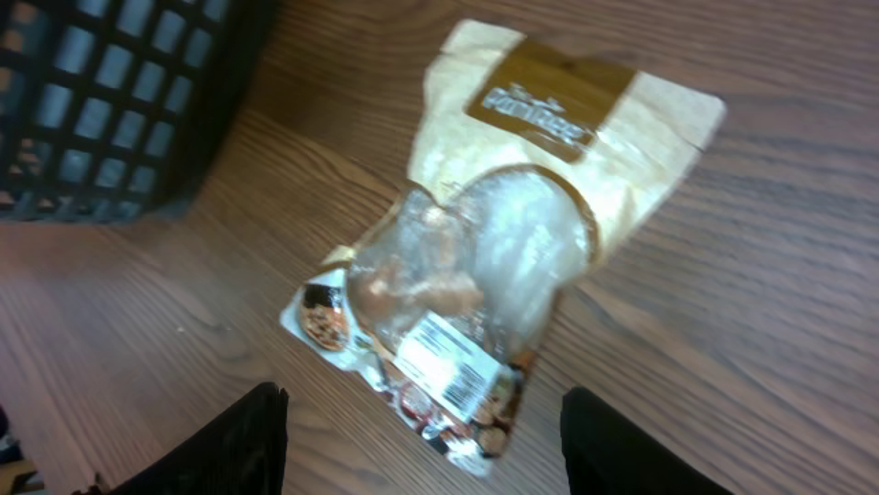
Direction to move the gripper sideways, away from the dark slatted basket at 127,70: right.
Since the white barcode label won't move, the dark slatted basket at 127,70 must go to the right in the image to meet it.
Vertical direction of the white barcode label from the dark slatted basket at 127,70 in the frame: down
